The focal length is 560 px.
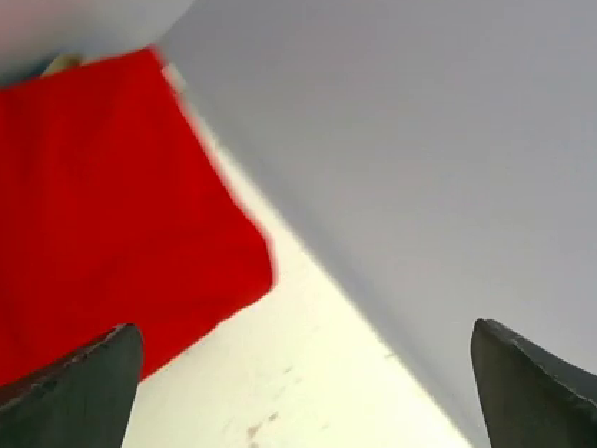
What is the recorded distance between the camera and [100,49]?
49.9cm

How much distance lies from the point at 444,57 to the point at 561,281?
0.905 feet

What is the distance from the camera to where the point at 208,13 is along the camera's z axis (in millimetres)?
587

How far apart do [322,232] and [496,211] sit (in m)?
0.20

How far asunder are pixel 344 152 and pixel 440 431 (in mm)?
367

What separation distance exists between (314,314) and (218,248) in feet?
0.72

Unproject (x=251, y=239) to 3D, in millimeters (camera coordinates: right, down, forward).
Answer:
(-35, 12, 429)

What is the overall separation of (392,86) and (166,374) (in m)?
0.34

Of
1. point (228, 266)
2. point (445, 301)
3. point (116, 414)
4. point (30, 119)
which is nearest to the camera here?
point (116, 414)

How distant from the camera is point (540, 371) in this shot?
10.1cm

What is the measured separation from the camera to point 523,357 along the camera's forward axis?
11.0 centimetres

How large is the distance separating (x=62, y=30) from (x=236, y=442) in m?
0.34

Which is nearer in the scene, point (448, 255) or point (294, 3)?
point (294, 3)

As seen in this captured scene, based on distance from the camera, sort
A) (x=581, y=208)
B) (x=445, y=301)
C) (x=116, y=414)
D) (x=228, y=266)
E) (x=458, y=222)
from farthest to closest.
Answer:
(x=445, y=301), (x=458, y=222), (x=581, y=208), (x=228, y=266), (x=116, y=414)

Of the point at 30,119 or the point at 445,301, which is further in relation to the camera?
the point at 445,301

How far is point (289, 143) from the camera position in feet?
2.08

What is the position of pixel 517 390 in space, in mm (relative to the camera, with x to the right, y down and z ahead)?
(45, 34, 110)

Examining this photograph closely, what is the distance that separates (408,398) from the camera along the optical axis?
0.66 metres

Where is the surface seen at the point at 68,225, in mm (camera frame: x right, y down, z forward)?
(-139, 1, 348)

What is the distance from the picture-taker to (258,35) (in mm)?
578

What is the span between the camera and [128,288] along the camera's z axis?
1.199 feet

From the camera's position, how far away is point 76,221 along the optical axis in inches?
13.86
